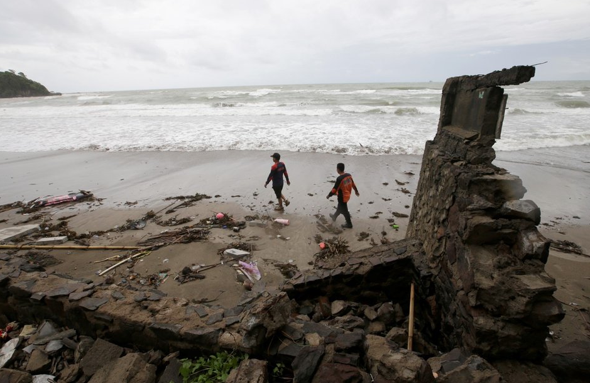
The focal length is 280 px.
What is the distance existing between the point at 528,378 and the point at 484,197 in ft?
5.62

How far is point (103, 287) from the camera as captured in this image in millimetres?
3938

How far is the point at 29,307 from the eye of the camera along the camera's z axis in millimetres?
3805

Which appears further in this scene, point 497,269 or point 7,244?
point 7,244

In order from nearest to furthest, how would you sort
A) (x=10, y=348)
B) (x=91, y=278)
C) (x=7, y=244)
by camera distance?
(x=10, y=348) → (x=91, y=278) → (x=7, y=244)

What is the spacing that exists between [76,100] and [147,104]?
16088 mm

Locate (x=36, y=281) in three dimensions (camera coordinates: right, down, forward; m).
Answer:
(-3.63, 1.26, 3.97)

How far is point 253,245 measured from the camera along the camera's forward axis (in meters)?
6.09

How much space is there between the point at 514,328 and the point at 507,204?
121 centimetres

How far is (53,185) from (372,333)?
36.3ft

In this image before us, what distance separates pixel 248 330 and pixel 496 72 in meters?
3.95

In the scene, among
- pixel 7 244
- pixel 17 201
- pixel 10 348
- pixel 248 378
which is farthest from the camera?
pixel 17 201

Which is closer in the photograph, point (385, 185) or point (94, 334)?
point (94, 334)

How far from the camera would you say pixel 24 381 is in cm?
286

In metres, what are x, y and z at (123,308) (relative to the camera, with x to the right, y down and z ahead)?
(-2.06, 1.40, 3.40)

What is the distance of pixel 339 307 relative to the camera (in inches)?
154

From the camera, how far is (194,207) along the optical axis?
25.6ft

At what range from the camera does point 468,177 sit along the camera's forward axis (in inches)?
128

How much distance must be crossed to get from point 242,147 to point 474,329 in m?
11.9

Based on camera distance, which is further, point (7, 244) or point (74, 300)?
point (7, 244)

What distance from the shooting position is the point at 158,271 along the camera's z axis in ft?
17.3

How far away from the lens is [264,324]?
2712 millimetres

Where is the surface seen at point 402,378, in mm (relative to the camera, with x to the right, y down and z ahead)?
(768, 1335, 2018)
